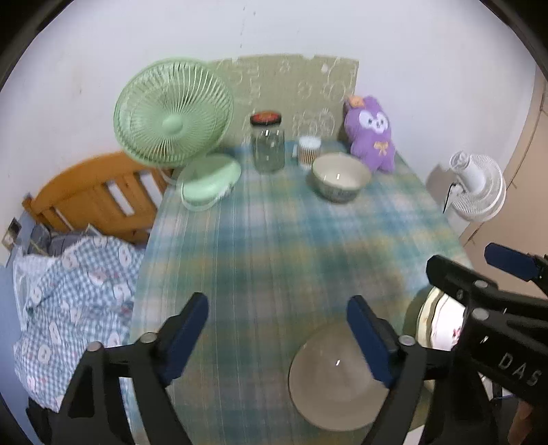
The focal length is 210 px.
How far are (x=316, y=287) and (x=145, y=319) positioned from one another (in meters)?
0.298

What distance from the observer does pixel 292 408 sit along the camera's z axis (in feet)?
0.709

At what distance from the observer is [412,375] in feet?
0.163

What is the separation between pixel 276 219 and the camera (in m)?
0.411

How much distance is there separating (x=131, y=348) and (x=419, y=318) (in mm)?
331

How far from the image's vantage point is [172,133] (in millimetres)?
278

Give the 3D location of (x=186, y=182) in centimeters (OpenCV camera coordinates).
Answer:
(-21.9, -13.6, 46.7)

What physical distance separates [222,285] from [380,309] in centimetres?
25.9

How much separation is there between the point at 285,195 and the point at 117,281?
642 mm

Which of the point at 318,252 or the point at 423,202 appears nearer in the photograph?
the point at 318,252

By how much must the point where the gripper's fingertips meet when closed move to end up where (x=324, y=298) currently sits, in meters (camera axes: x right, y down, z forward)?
(0.075, 0.058, 0.182)

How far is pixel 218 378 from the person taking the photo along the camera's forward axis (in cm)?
24.3

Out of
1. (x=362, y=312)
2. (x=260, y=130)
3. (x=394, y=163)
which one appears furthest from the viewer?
(x=394, y=163)

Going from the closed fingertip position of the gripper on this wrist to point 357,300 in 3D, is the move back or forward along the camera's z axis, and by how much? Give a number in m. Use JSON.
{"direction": "back", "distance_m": 0.028}

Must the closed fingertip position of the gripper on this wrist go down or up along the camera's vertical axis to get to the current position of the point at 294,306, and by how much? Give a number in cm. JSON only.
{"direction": "down", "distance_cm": 6.8}

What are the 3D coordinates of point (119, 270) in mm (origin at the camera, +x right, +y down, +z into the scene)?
(-587, 119, 624)

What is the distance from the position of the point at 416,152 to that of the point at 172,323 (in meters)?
0.859

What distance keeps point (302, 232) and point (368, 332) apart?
31.3 cm

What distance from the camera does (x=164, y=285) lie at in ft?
1.087

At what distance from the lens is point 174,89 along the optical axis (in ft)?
0.755

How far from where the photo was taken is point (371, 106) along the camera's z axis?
443 millimetres

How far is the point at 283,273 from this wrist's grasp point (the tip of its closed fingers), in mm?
212

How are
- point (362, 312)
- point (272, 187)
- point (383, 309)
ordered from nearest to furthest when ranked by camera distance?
point (362, 312) < point (383, 309) < point (272, 187)

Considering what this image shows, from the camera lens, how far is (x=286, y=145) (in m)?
0.569

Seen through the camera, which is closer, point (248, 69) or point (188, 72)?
point (188, 72)

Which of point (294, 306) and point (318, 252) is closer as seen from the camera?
point (294, 306)

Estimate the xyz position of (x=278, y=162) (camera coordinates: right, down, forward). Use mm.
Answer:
(6, -184, 484)
